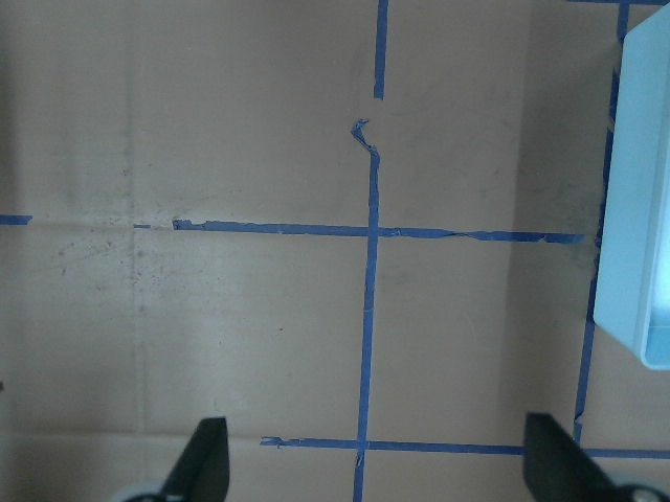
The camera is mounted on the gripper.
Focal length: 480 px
From the viewpoint of this photo, the spot at (51,412) is 54.1 cm away.
The camera depth at the spot at (14,377) is 53.5 cm.
The z-distance from the camera to the spot at (477,258) is 51.1 cm.
In the real scene, the spot at (237,151) and the spot at (492,470) are separated by 45.0 cm, point to point.
